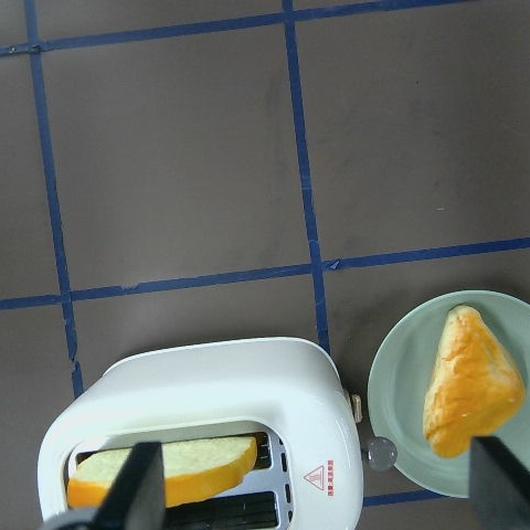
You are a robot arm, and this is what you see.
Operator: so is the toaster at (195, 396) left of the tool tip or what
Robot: yes
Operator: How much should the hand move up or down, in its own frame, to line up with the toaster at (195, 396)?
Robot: 1.9 inches down
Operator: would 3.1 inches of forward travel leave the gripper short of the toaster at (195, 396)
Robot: yes
